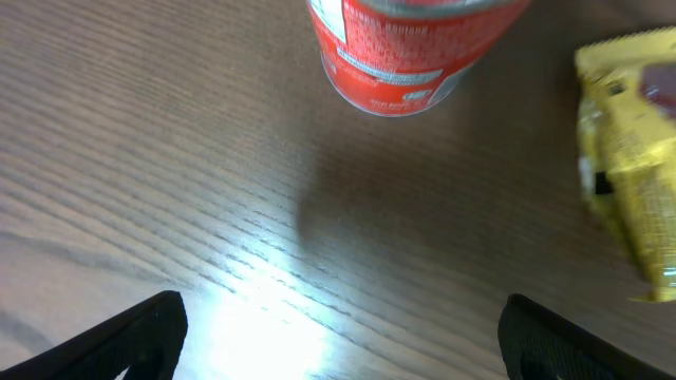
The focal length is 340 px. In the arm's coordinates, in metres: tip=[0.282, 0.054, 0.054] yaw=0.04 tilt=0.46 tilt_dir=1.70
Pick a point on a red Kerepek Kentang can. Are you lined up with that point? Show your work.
Red Kerepek Kentang can: pixel (402, 45)
Where the gripper would land: (344, 263)
Gap right in the image ≈ 0.016 m
Gap up in the image ≈ 0.067 m
Image right, in the arm's axes = (cos(yaw), sin(yaw)) = (cos(0.04), sin(0.04)) = (0.999, 0.040)
Image up, in the arm's axes = (-sin(yaw), cos(yaw)) = (-0.040, 0.999)
Move = gap right × image right + gap up × image up = 0.016 × (0.999, 0.040) + 0.067 × (-0.040, 0.999) = (0.013, 0.068) m
Target = tip + move = (0.282, 0.054) + (0.013, 0.068) = (0.295, 0.122) m
Length of the move = √(0.013² + 0.068²) = 0.069 m
Lined up (within 0.02 m)? 0.069 ≥ 0.02, so no
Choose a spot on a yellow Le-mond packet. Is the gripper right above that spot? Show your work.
Yellow Le-mond packet: pixel (625, 64)
Where the gripper would land: (344, 263)
Gap right in the image ≈ 0.114 m
Gap up in the image ≈ 0.086 m
Image right, in the arm's axes = (cos(yaw), sin(yaw)) = (cos(0.04), sin(0.04)) = (0.999, 0.040)
Image up, in the arm's axes = (-sin(yaw), cos(yaw)) = (-0.040, 0.999)
Move = gap right × image right + gap up × image up = 0.114 × (0.999, 0.040) + 0.086 × (-0.040, 0.999) = (0.110, 0.090) m
Target = tip + move = (0.282, 0.054) + (0.110, 0.090) = (0.392, 0.144) m
Length of the move = √(0.110² + 0.090²) = 0.142 m
Lined up (within 0.02 m)? 0.142 ≥ 0.02, so no
